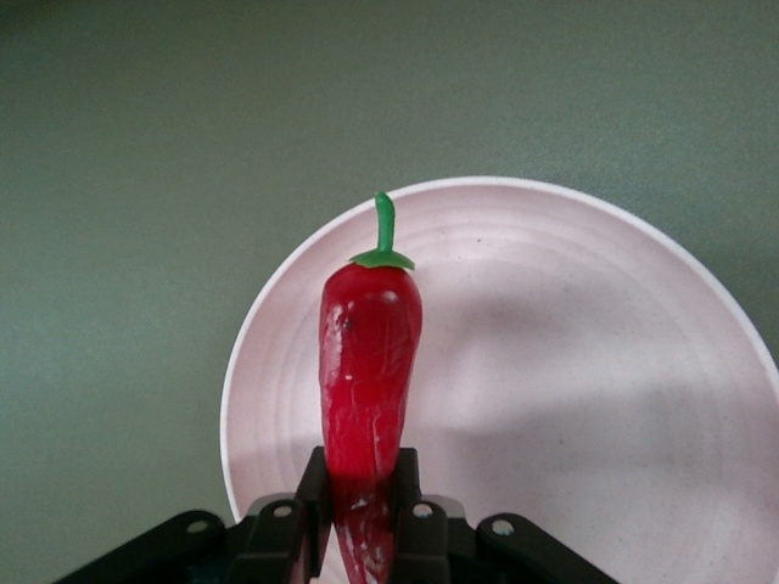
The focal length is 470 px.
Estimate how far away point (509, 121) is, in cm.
17.6
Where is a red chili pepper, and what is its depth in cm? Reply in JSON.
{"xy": [368, 364], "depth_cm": 12.7}
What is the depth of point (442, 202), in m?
0.16
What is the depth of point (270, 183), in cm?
20.2
